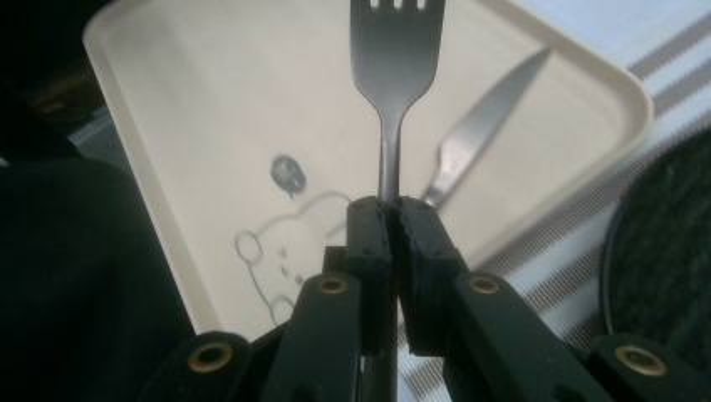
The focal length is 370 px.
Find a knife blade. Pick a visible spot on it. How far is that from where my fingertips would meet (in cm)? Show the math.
Where the fingertips would meet: pixel (383, 222), depth ≈ 11.2 cm
Knife blade: pixel (463, 146), depth ≈ 20.6 cm
Forward = object depth - fingertip depth = 20.6 - 11.2 = 9.4 cm
Right of the fingertips ≈ 5.3 cm
Down from the fingertips ≈ -3.7 cm
Total distance = √(forward² + right² + down²) = √(9.4² + 5.3² + (-3.7)²) = 11.4 cm
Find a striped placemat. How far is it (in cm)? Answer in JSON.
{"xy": [549, 262], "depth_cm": 17.6}
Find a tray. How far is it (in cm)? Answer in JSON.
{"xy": [245, 118], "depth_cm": 25.5}
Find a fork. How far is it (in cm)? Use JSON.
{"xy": [396, 30], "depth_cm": 9.0}
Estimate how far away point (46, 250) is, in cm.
25.6
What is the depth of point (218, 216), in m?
0.226
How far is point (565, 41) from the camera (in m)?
0.217
